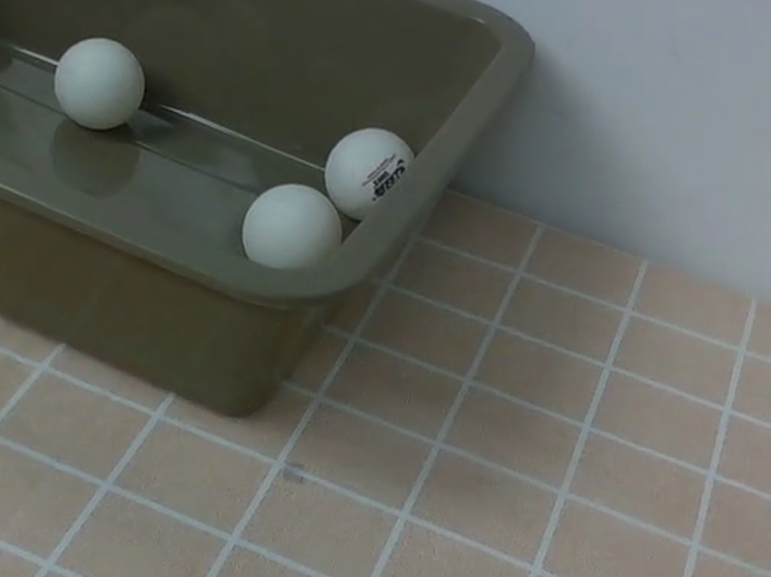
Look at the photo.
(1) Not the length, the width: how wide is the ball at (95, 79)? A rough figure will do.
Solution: About 0.04 m.
